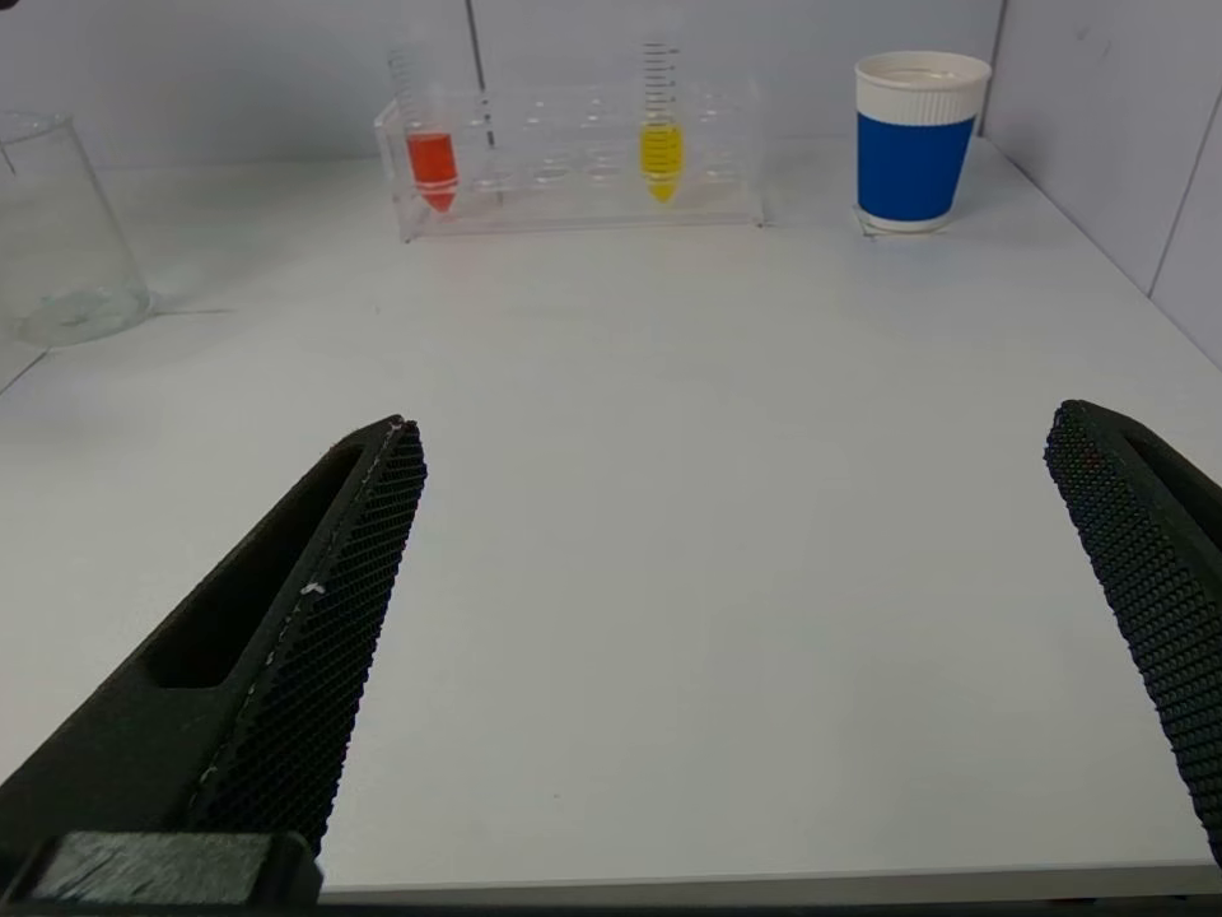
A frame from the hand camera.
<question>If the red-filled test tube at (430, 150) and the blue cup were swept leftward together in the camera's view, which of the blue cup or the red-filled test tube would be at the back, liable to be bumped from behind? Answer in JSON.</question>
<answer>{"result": "the blue cup"}</answer>
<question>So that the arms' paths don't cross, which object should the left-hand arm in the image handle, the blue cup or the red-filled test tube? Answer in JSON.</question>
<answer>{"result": "the red-filled test tube"}</answer>
